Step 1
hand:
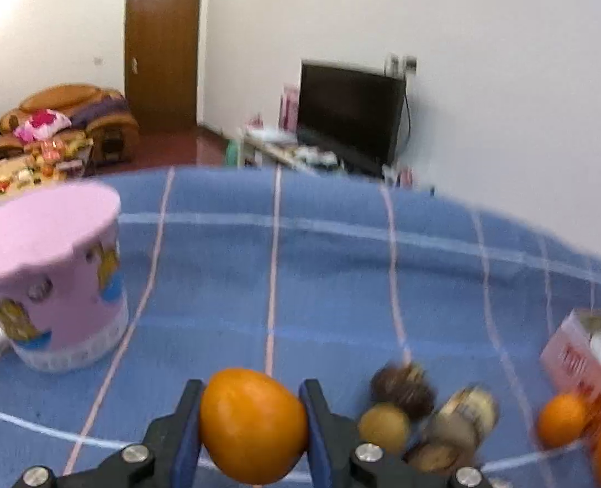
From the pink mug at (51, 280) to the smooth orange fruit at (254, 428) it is 11.9 cm.
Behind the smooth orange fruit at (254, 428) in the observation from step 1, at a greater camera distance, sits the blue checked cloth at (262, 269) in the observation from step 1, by 16.3 cm.
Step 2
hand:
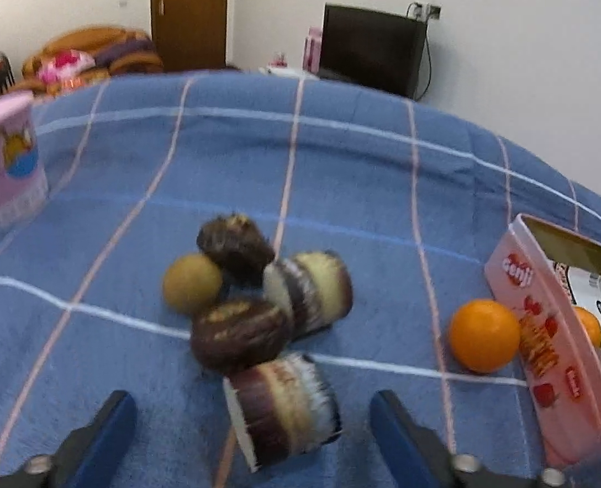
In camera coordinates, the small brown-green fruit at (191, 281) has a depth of 13.7 cm.
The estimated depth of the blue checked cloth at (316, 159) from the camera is 24.1 cm.
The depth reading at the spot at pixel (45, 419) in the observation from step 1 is 12.0 cm.
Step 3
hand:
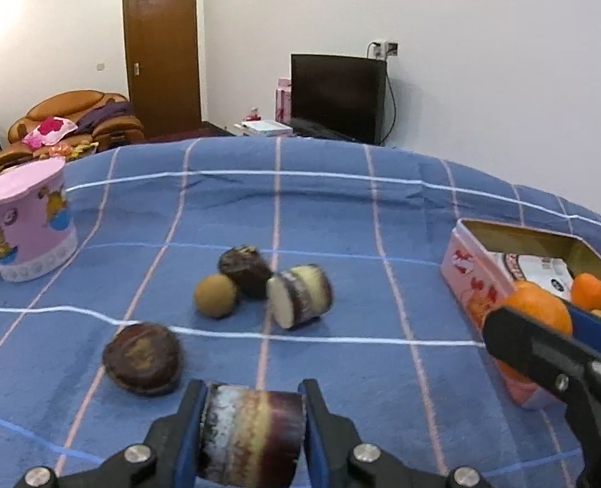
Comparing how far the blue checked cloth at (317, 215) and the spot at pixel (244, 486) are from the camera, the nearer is the spot at pixel (244, 486).
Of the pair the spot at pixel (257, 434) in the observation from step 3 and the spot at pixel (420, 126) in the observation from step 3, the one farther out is the spot at pixel (420, 126) in the observation from step 3.
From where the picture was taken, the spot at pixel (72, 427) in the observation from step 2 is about 9.2 cm away.
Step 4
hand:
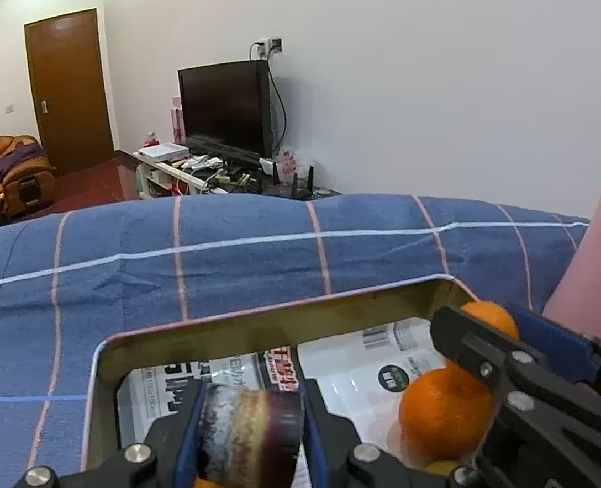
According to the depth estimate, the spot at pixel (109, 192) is 274.7 cm from the camera.
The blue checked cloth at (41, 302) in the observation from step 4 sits 17.6 cm from the camera.
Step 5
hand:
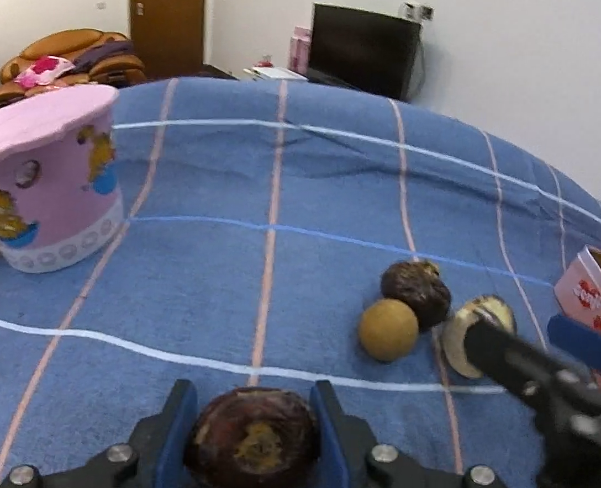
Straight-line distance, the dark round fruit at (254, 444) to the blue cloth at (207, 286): 8.8 cm.
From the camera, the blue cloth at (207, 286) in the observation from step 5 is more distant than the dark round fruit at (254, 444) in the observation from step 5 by 7.3 cm.
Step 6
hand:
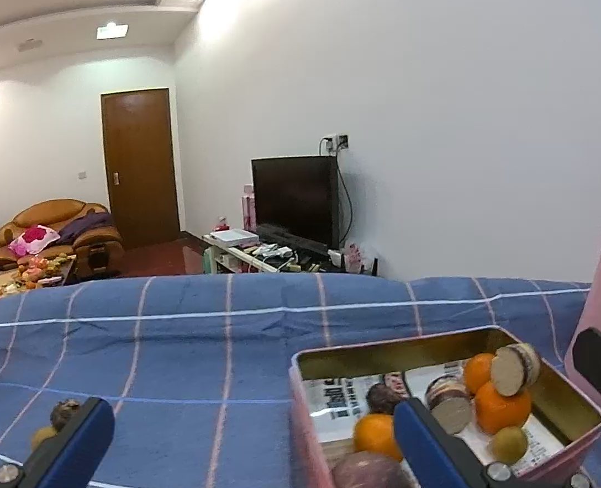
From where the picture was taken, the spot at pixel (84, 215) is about 314.2 cm away.
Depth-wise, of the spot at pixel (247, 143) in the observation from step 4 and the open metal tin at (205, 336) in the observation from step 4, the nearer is the open metal tin at (205, 336) in the observation from step 4.
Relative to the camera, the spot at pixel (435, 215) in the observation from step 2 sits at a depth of 23.5 cm.
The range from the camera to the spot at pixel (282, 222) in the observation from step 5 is 20.4 cm.
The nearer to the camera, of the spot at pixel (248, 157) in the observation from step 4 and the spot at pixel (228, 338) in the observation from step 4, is the spot at pixel (228, 338) in the observation from step 4.
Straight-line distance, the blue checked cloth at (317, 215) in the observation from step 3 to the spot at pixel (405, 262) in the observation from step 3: 8.9 cm.
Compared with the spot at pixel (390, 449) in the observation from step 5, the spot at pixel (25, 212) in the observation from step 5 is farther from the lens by 4.9 cm.
